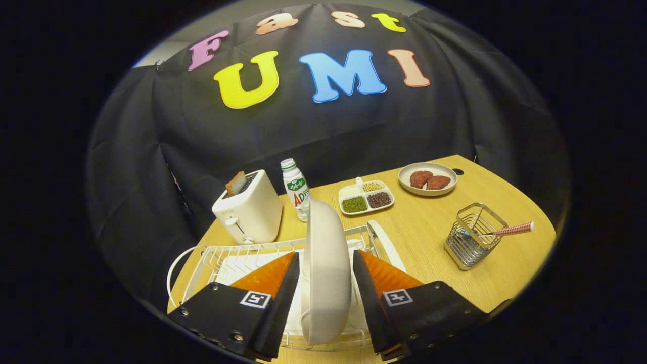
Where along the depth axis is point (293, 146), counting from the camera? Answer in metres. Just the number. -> 0.668
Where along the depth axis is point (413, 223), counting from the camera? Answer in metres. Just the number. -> 0.344
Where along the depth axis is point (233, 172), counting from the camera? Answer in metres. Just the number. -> 0.665
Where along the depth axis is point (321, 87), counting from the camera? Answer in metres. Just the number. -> 0.573
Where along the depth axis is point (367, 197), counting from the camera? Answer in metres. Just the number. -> 0.478
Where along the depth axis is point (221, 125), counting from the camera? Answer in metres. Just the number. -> 0.556
